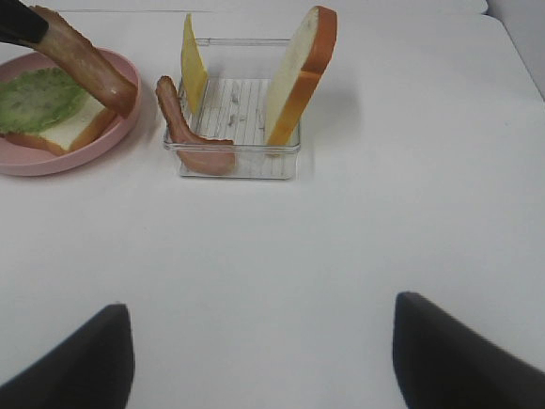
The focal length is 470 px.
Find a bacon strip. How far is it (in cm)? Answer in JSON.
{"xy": [72, 52], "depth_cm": 44.0}
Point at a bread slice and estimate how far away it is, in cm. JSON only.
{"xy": [308, 52], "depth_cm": 41.5}
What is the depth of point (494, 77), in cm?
57.0
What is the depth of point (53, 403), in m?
0.076
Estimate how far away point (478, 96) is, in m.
0.548
